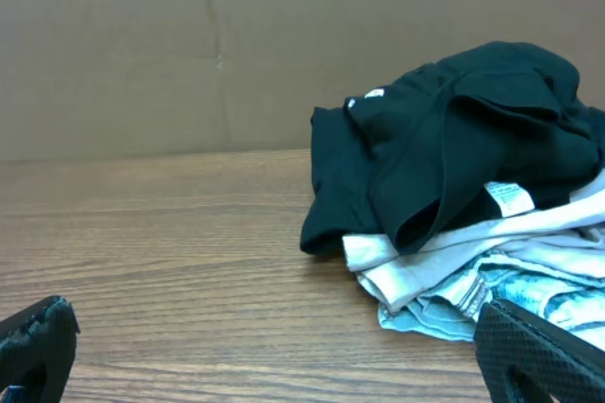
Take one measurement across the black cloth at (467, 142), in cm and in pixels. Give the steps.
Actual span: about 23.0 cm
Edge pixels: (315, 191), (583, 105)
Apparent span = sqrt((583 - 315)^2 + (191 - 105)^2) = 281 px
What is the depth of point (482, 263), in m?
0.30
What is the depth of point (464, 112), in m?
0.30
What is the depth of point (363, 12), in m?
0.55
